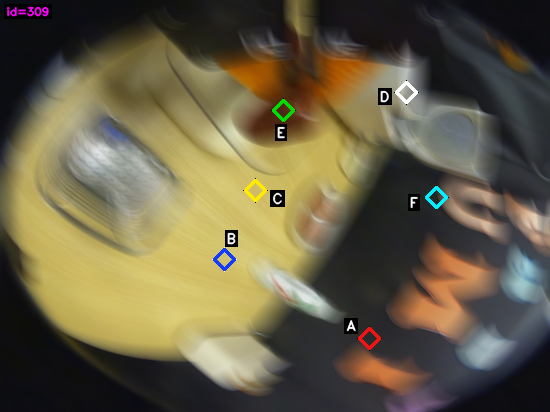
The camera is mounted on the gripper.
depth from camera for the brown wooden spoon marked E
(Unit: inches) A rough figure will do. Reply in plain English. Maybe 3 in.
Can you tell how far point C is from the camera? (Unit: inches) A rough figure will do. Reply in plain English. Point C sits about 13 in away.
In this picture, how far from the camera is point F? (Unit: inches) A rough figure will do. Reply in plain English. Roughly 26 in from the viewpoint.
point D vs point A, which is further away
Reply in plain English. Point A.
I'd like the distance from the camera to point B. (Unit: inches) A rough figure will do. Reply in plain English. Roughly 14 in.
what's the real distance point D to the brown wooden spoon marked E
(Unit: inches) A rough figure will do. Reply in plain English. They're about 10 in apart.
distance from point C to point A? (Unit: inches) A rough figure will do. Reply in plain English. Close to 26 in.
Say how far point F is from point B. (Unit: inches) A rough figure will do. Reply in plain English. roughly 34 in
